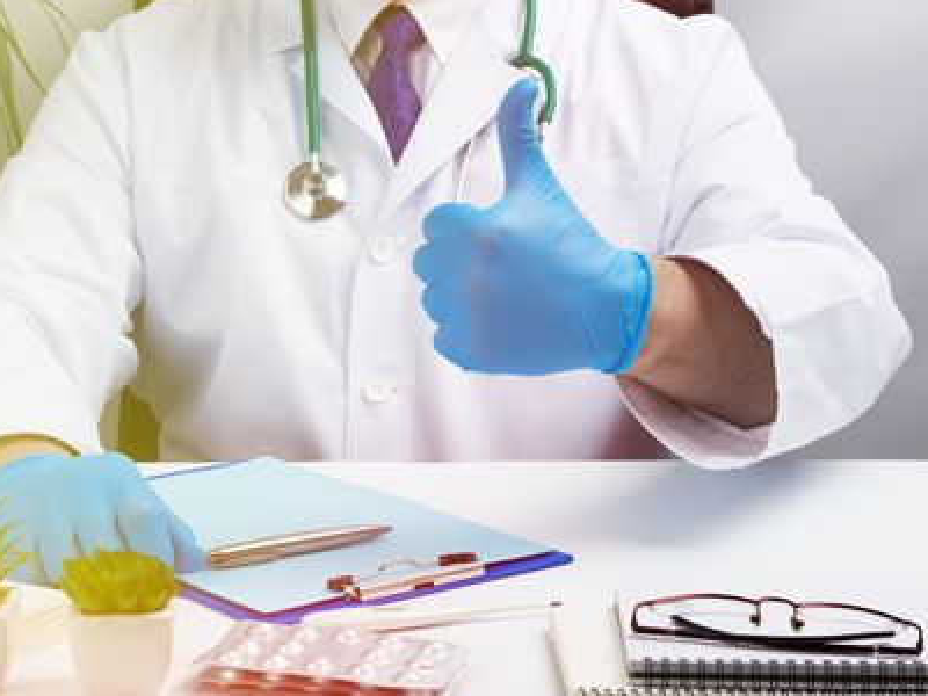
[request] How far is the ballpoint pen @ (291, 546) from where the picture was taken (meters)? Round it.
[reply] 1.47
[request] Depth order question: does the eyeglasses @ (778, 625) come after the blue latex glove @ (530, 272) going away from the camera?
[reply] nope
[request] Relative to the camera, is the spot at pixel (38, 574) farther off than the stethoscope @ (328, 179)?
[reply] nope
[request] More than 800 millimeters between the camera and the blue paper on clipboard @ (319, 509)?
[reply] yep
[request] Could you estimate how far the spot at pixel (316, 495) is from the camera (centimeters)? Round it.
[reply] 160
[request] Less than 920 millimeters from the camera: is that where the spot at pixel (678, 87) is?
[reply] nope
